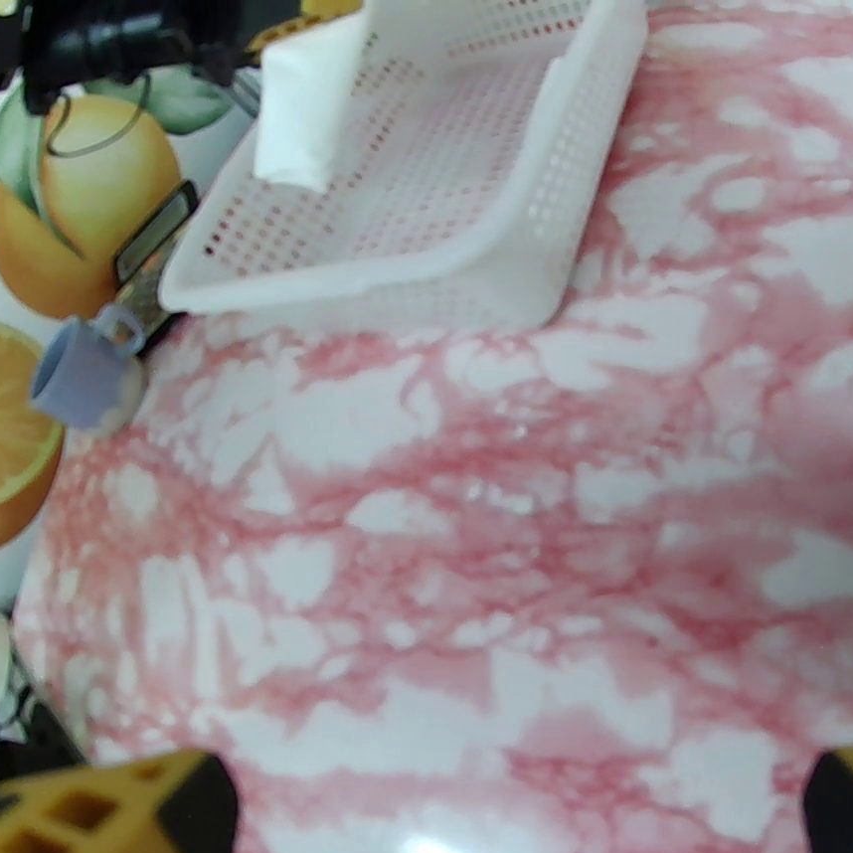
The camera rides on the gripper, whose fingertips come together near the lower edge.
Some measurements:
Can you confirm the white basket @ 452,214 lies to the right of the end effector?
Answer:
No
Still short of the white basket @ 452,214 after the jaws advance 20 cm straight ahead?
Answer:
Yes
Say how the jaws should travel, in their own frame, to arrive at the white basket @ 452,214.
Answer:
Left by 4.6 cm / up by 5.3 cm / forward by 37.0 cm
